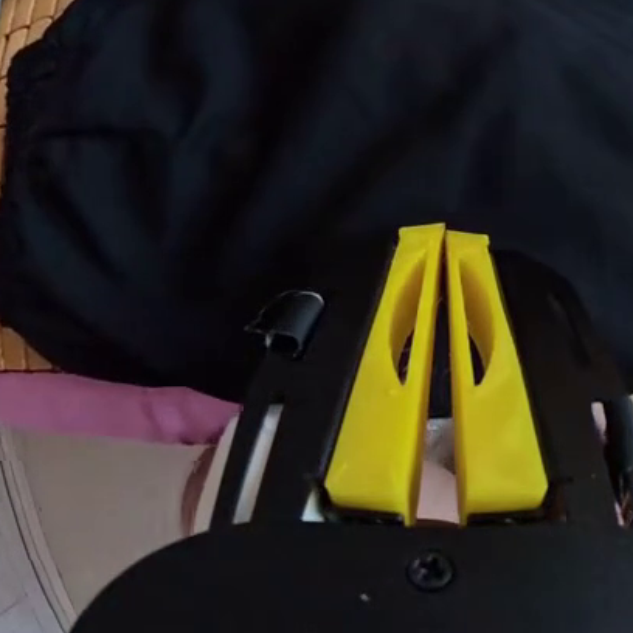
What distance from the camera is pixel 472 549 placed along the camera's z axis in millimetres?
52

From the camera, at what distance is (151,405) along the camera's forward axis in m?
0.268

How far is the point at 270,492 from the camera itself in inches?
2.75

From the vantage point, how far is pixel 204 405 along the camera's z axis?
0.259 metres

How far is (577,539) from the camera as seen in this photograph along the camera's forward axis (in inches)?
1.92

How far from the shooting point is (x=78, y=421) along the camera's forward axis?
0.995ft
